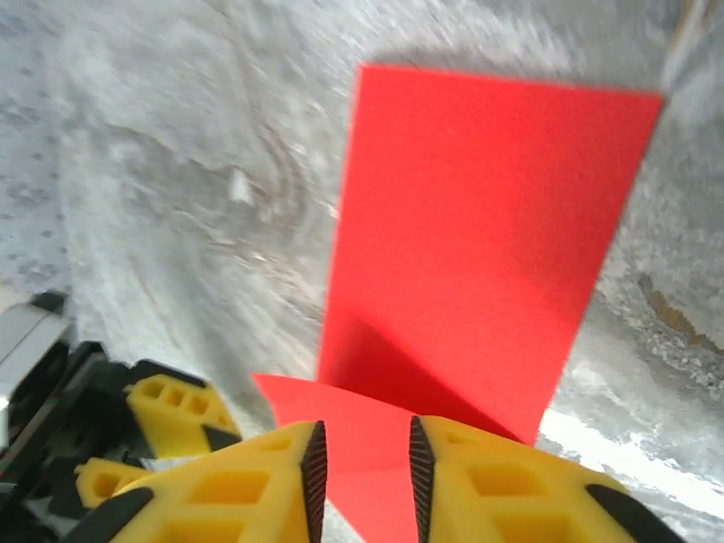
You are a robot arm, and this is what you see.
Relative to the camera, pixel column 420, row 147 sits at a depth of 14 cm.
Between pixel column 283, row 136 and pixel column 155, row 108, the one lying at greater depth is pixel column 155, row 108.
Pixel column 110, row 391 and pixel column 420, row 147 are 19 cm apart.
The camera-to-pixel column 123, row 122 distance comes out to 36 cm.
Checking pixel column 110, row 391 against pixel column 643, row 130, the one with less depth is pixel column 643, row 130.
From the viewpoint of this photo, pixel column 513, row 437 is 13 cm away.
